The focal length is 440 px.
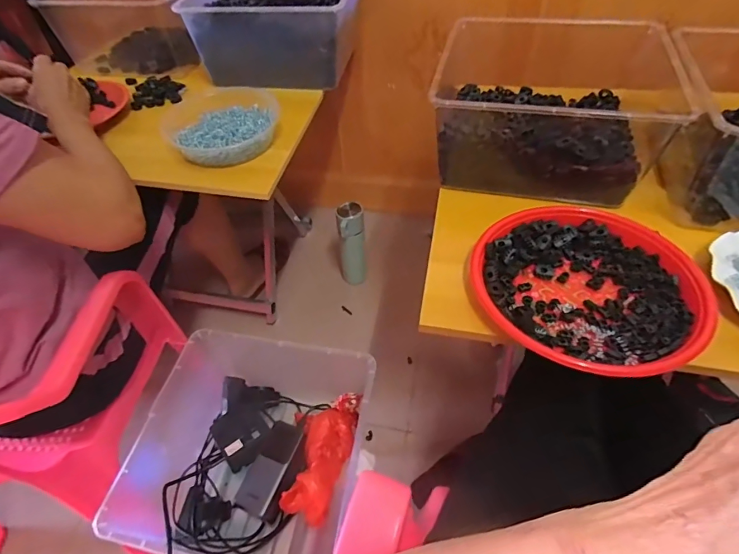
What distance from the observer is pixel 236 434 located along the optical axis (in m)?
0.676

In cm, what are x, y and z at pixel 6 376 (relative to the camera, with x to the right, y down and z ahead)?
(-43.4, 11.9, 49.1)

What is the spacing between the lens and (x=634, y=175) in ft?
1.933

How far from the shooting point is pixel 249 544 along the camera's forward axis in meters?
0.607

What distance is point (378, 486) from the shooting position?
1.273 ft

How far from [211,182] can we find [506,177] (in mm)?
435

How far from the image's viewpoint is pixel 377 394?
97.9cm

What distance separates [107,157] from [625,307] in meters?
0.661

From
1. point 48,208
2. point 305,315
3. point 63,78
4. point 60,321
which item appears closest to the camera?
point 48,208

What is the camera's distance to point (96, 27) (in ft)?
3.582

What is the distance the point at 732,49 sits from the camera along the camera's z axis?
1.018 meters

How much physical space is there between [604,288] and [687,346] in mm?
104

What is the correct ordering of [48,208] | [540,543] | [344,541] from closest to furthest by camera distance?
[540,543]
[344,541]
[48,208]

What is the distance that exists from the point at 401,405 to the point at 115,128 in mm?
809

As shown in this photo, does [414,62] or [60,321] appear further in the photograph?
[414,62]

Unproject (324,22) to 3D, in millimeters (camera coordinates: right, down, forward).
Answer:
(-77, -428, 729)

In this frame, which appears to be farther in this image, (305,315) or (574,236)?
(305,315)

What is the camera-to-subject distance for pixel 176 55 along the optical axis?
2.758 feet

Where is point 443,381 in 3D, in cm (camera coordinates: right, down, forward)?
(17.2, 24.9, 104.6)

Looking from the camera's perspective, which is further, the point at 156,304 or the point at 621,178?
the point at 156,304

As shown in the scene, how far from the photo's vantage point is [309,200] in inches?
58.24

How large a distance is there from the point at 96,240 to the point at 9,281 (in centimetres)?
11.1

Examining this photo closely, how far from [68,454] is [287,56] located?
29.17 inches
